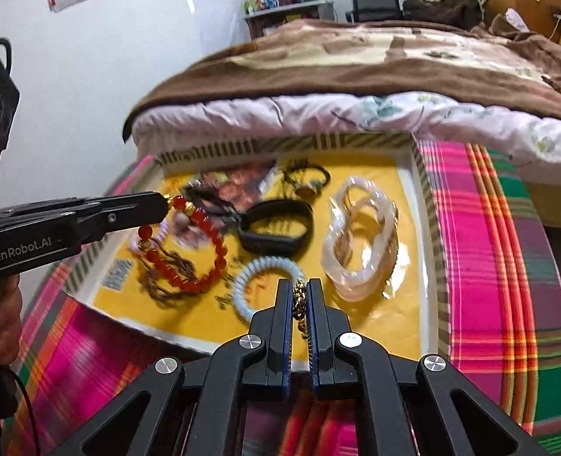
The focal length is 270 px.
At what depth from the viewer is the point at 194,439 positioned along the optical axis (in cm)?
4.3

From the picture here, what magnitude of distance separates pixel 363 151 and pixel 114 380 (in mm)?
327

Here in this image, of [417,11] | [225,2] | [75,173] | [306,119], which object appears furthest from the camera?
[225,2]

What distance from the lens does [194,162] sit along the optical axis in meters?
0.343

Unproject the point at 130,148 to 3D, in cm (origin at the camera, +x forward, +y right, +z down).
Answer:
(135.6, -87.9, -44.9)

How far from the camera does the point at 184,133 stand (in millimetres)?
691

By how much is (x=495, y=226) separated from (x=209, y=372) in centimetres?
24.0

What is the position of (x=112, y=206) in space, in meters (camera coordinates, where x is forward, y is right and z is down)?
(0.131, -0.094, -0.011)

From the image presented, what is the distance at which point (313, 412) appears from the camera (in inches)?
5.26

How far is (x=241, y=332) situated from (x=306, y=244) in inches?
3.34

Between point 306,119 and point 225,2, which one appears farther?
point 225,2

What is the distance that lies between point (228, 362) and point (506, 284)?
198 mm

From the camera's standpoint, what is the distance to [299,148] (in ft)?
0.960

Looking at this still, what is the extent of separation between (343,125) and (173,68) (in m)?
1.541

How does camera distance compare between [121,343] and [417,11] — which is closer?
[121,343]

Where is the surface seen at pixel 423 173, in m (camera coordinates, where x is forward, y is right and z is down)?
(0.200, 0.119, -0.045)

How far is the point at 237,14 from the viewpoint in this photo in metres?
1.868

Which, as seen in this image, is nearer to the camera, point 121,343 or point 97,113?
point 121,343

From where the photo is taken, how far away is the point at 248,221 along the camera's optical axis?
0.769ft

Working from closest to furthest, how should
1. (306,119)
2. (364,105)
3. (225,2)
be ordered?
1. (364,105)
2. (306,119)
3. (225,2)

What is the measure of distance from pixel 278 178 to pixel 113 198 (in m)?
0.184

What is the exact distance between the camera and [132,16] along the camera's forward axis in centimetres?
105.0

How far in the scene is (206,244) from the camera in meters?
0.244
